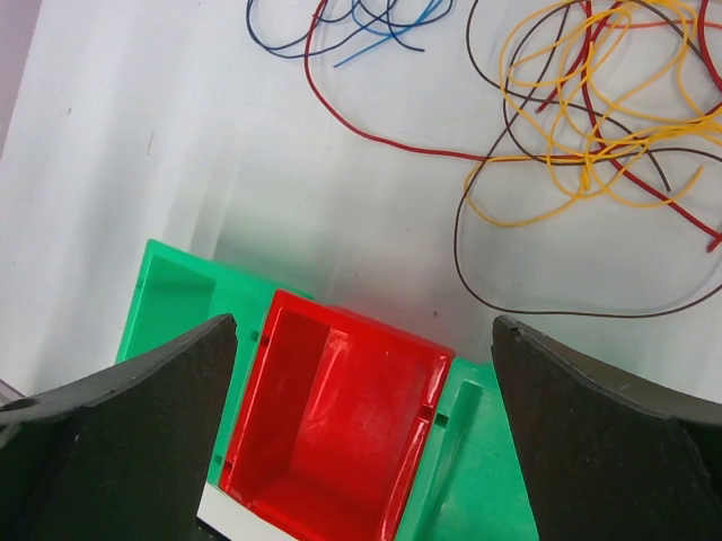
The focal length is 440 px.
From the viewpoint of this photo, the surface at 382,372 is 33.3 centimeters away.
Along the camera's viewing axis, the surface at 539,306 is 29.7 centimeters out.
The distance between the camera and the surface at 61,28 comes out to 51.0 centimeters.
